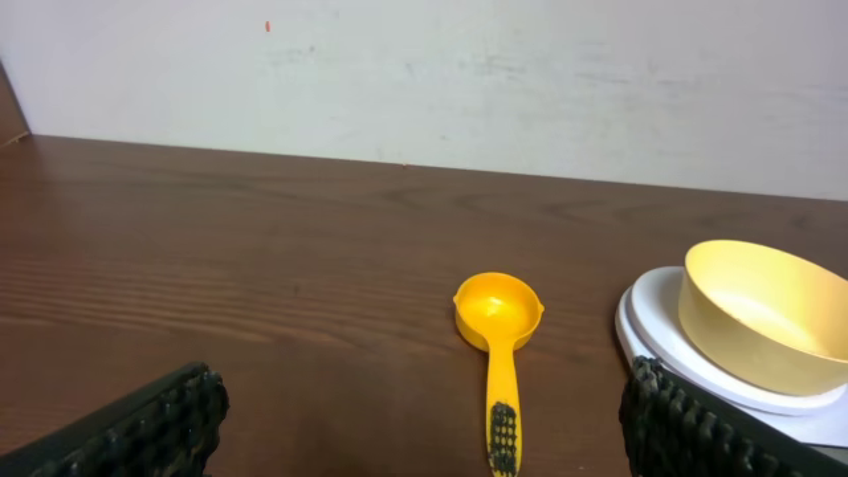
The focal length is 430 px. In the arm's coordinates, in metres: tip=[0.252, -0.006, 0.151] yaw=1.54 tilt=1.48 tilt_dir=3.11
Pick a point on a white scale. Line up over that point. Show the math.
White scale: at (808, 416)
Going straight down, the gripper lands: below the picture
Gap right in the picture ~ 0.248 m
Gap up in the picture ~ 0.106 m
Picture right, in the arm's axes = (cos(yaw), sin(yaw)) = (cos(1.54), sin(1.54)) = (0.031, 1.000)
Picture up, in the arm's axes = (-sin(yaw), cos(yaw)) = (-1.000, 0.031)
Move = gap right * picture right + gap up * picture up = 0.248 * (0.031, 1.000) + 0.106 * (-1.000, 0.031) = (-0.098, 0.251) m
Goal = tip + move = (0.252, -0.006) + (-0.098, 0.251) = (0.154, 0.245) m
Length of the move = sqrt((-0.098)**2 + 0.251**2) = 0.269 m
Lined up to begin with (within 0.02 m)? 0.269 >= 0.02, so no
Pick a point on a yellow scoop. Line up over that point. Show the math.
Yellow scoop: at (498, 306)
Going straight down, the gripper lands: below the picture
Gap right in the picture ~ 0.069 m
Gap up in the picture ~ 0.201 m
Picture right, in the arm's axes = (cos(yaw), sin(yaw)) = (cos(1.54), sin(1.54)) = (0.031, 1.000)
Picture up, in the arm's axes = (-sin(yaw), cos(yaw)) = (-1.000, 0.031)
Move = gap right * picture right + gap up * picture up = 0.069 * (0.031, 1.000) + 0.201 * (-1.000, 0.031) = (-0.199, 0.075) m
Goal = tip + move = (0.252, -0.006) + (-0.199, 0.075) = (0.053, 0.069) m
Length of the move = sqrt((-0.199)**2 + 0.075**2) = 0.213 m
Lined up to begin with (within 0.02 m)? 0.213 >= 0.02, so no
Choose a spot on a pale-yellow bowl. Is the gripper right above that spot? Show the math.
Pale-yellow bowl: at (763, 302)
Going straight down, the gripper lands: below the picture
Gap right in the picture ~ 0.267 m
Gap up in the picture ~ 0.190 m
Picture right, in the arm's axes = (cos(yaw), sin(yaw)) = (cos(1.54), sin(1.54)) = (0.031, 1.000)
Picture up, in the arm's axes = (-sin(yaw), cos(yaw)) = (-1.000, 0.031)
Move = gap right * picture right + gap up * picture up = 0.267 * (0.031, 1.000) + 0.190 * (-1.000, 0.031) = (-0.182, 0.273) m
Goal = tip + move = (0.252, -0.006) + (-0.182, 0.273) = (0.070, 0.267) m
Length of the move = sqrt((-0.182)**2 + 0.273**2) = 0.328 m
Lined up (within 0.02 m)? 0.328 >= 0.02, so no
